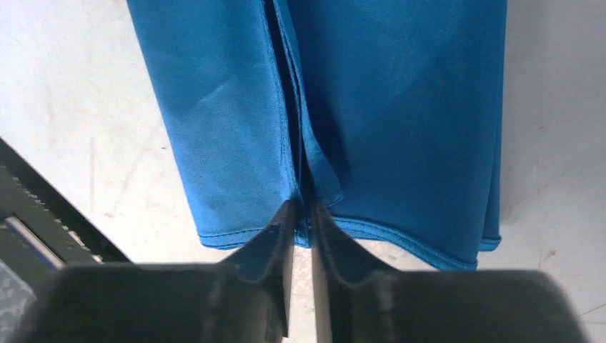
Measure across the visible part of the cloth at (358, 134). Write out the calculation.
True size ≈ 14.7 cm
Edge pixels: (169, 134), (499, 134)
Size in the image = 499 − 169 = 330 px
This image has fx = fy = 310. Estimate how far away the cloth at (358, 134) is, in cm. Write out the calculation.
Distance = focal length × true size ÷ size in the image = 310 × 14.7 ÷ 330 = 13.8 cm
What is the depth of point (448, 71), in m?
0.12
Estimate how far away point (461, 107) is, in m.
0.12
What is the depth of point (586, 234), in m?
0.13
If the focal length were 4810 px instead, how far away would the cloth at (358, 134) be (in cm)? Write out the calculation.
Distance = focal length × true size ÷ size in the image = 4810 × 14.7 ÷ 330 = 214.3 cm
